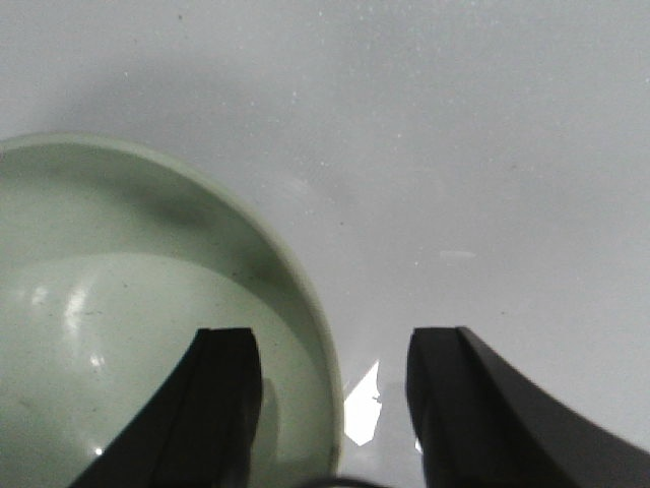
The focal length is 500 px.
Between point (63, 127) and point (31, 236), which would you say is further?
point (63, 127)

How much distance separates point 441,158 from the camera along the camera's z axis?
169 millimetres

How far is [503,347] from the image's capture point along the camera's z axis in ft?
0.57

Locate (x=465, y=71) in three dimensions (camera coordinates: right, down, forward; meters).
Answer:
(0.047, -0.053, 0.165)

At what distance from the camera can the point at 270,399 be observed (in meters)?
0.16

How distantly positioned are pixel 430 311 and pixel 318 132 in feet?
0.24

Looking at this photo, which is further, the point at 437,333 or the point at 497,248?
the point at 497,248

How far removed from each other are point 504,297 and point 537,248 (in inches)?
0.78

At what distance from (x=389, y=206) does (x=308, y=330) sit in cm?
5.0

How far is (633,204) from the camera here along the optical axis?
0.535 ft

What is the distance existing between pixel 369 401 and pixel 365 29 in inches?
5.07

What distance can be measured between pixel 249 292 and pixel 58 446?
0.269 feet

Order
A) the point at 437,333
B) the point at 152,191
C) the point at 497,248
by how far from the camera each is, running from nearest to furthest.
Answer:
the point at 437,333
the point at 152,191
the point at 497,248

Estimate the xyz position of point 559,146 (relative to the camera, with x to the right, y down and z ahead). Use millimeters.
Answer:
(77, -28, 164)

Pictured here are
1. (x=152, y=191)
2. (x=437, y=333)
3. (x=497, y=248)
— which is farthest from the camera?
(x=497, y=248)

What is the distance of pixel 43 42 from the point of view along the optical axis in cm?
18.2

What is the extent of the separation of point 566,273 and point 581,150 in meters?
0.04

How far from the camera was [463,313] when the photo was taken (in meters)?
0.17

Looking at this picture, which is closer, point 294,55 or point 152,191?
point 152,191

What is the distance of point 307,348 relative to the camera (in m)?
0.16

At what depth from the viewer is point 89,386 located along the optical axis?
0.564ft

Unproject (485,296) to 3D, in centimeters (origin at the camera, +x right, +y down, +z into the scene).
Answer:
(5.6, 2.2, 17.2)

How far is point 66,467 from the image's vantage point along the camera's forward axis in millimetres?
167
